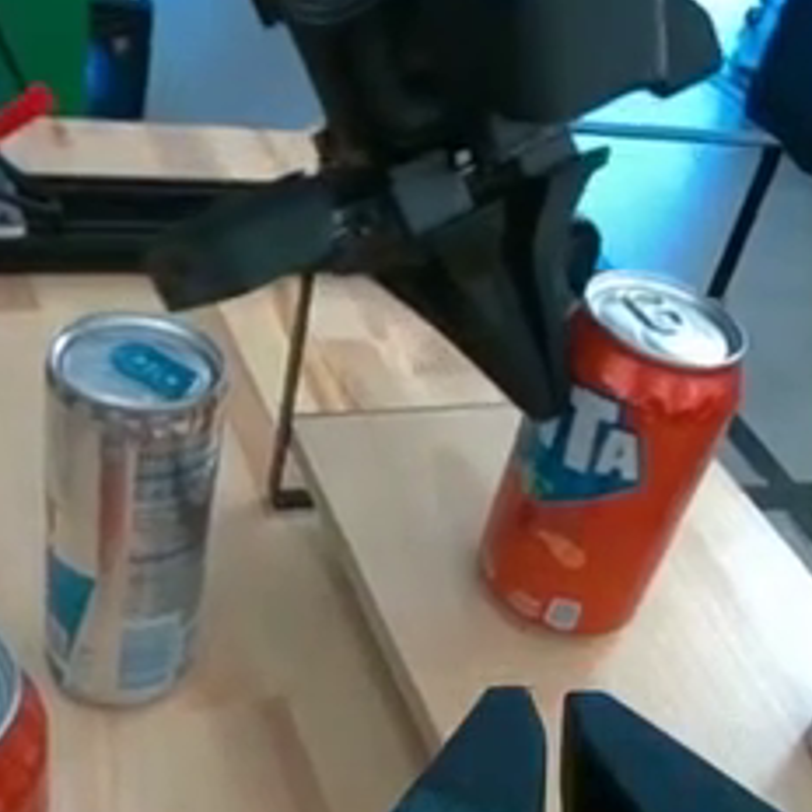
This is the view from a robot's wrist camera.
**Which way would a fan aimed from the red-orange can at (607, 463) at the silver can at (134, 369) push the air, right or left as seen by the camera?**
left

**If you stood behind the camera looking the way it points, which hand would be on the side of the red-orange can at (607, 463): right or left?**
right

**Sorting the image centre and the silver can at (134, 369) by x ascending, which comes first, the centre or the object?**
the object

